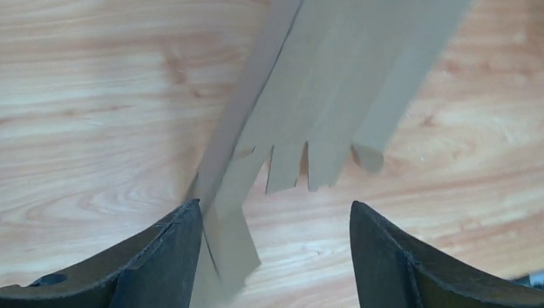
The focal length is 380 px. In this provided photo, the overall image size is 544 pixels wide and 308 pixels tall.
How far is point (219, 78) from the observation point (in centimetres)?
37.5

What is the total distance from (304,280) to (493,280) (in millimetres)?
324

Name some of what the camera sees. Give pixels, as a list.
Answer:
- blank (338,81)

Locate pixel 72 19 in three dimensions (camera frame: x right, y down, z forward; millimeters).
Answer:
(-181, -122, 345)

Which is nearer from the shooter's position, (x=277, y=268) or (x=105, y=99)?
(x=105, y=99)

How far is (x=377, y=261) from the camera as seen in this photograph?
107 millimetres

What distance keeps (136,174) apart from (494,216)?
409 mm

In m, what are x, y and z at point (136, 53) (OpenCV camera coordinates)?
(-0.127, -0.094, 0.357)

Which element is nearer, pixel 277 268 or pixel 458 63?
pixel 277 268

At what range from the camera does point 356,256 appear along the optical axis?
0.137 m

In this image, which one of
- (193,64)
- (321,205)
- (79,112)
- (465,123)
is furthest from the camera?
(465,123)

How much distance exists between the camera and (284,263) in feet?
1.246

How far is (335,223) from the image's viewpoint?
395 mm

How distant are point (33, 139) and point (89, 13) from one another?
0.407 ft

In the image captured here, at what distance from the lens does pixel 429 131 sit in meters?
0.430

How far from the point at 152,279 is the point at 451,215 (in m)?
0.417

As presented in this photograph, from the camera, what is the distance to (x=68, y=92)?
0.341 m

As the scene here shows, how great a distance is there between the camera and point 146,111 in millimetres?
356
